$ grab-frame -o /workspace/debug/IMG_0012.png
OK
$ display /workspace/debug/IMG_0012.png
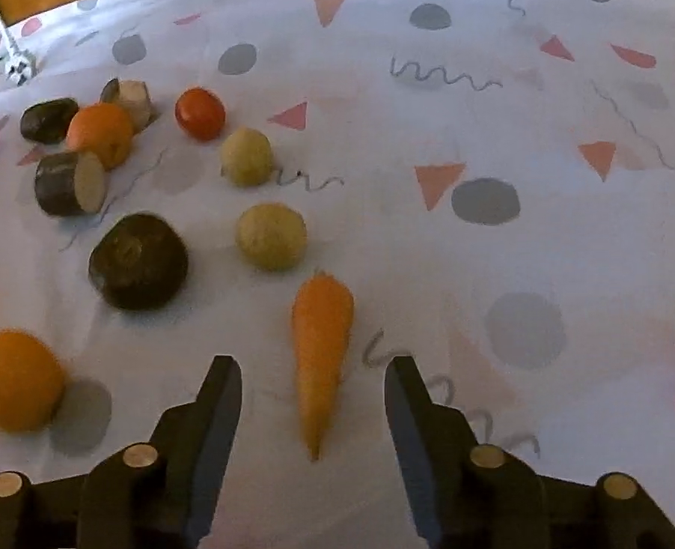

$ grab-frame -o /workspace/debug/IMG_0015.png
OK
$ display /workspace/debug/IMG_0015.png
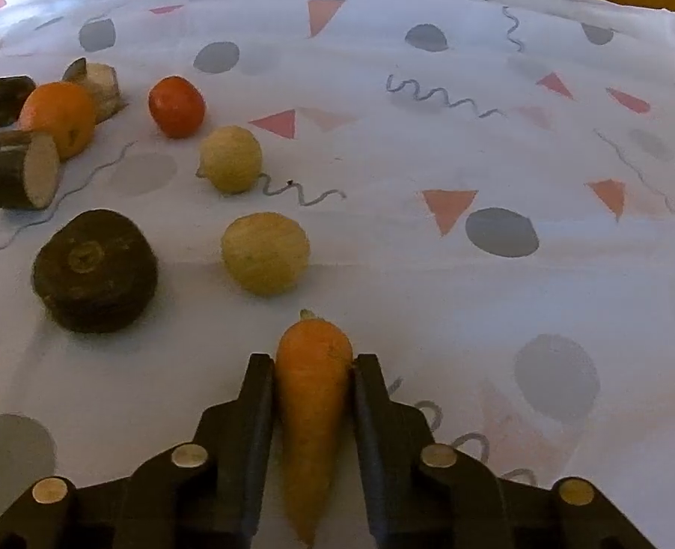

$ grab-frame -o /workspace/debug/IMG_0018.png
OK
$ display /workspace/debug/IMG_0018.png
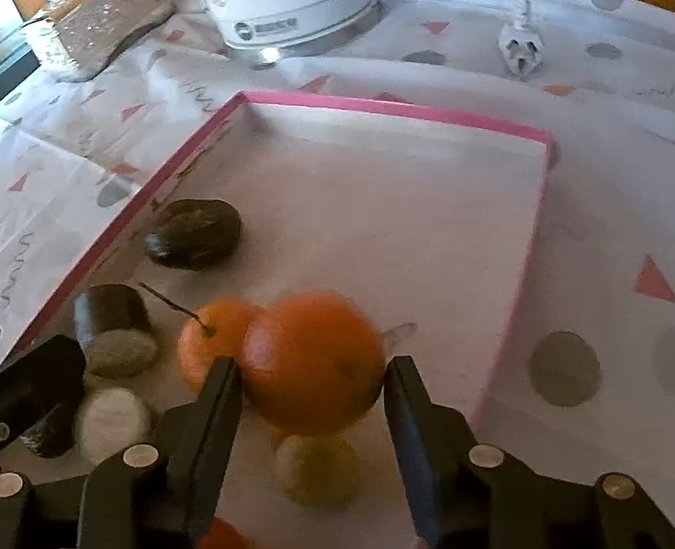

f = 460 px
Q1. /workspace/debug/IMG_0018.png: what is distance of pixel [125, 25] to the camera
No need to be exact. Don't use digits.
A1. Forty-six centimetres

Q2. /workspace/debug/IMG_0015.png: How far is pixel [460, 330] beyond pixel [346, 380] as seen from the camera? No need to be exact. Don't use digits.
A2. Three centimetres

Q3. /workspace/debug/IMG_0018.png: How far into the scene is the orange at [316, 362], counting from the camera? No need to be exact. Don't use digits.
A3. Ten centimetres

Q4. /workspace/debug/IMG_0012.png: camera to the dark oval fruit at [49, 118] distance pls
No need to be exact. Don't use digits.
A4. Twenty-five centimetres

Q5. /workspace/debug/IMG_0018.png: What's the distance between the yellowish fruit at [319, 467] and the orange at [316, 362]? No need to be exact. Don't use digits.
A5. Six centimetres

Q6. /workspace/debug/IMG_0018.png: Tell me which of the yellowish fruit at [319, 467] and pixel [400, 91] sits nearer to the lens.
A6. The yellowish fruit at [319, 467]

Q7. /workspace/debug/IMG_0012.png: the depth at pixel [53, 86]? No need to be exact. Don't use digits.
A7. Thirty centimetres

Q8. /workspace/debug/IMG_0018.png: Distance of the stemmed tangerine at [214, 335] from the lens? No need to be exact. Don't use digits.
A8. Fifteen centimetres

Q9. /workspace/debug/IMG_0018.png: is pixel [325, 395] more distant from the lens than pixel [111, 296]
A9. No

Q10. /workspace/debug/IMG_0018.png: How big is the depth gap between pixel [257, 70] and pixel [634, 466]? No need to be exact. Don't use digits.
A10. Twenty-one centimetres

